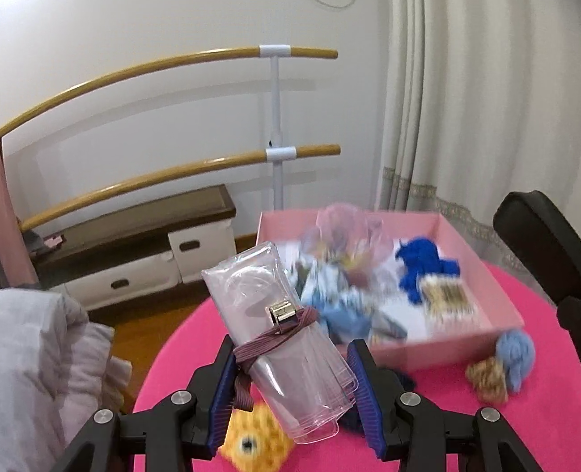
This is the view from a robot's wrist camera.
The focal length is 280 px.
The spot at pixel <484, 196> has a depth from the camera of 41.1 inches.
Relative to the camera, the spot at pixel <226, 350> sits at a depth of 3.9 inches.
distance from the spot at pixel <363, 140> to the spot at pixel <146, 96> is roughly 50.9 inches
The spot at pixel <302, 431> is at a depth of 3.5 inches.
